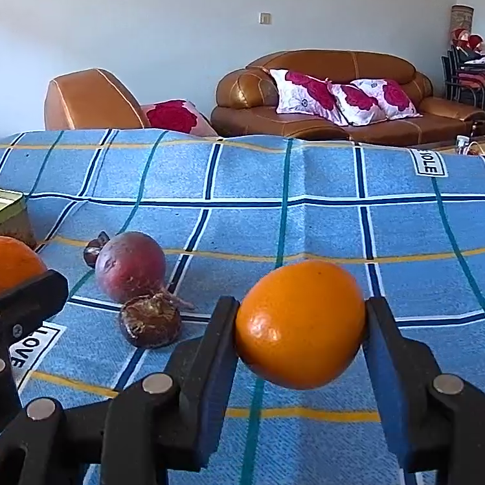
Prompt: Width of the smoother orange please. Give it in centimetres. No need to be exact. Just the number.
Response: 4

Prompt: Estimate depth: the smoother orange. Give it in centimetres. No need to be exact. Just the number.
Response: 10

